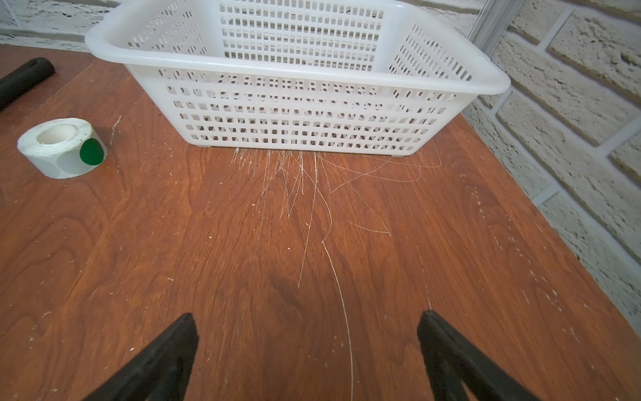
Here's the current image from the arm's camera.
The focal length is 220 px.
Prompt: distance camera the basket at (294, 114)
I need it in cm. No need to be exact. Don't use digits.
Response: twenty-one centimetres

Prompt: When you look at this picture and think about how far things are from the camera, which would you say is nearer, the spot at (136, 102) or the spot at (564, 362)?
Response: the spot at (564, 362)

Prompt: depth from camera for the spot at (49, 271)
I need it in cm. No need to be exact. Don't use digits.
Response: seventeen centimetres

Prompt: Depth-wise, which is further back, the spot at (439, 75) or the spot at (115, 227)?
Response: the spot at (439, 75)

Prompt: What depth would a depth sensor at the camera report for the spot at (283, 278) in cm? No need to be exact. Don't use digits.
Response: eighteen centimetres

